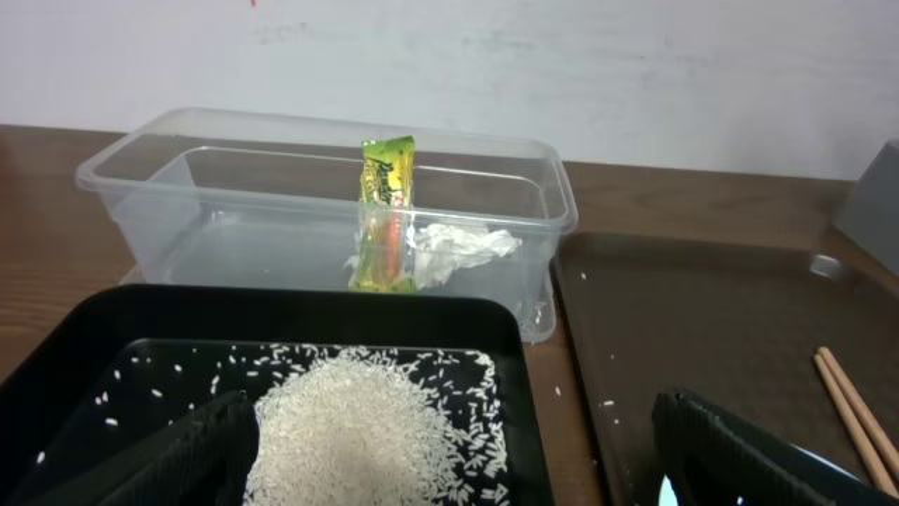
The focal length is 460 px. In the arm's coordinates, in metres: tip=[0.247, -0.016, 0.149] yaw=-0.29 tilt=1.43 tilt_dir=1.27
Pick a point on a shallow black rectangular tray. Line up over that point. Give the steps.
Shallow black rectangular tray: at (166, 323)
Where the gripper would land: below the picture
Offset right in the picture ≈ -0.177 m
Offset up in the picture ≈ 0.163 m
Picture right, in the arm's axes = (cos(yaw), sin(yaw)) = (cos(-0.29), sin(-0.29)) = (0.958, -0.286)
Picture up, in the arm's axes = (-sin(yaw), cos(yaw)) = (0.286, 0.958)
Move = offset right × picture right + offset up × picture up = -0.177 × (0.958, -0.286) + 0.163 × (0.286, 0.958) = (-0.123, 0.207) m
New position = tip + move = (0.247, -0.016) + (-0.123, 0.207) = (0.124, 0.191) m
Length of the move = √((-0.123)² + 0.207²) = 0.241 m
Lined up already (within 0.02 m)? 0.241 ≥ 0.02, so no
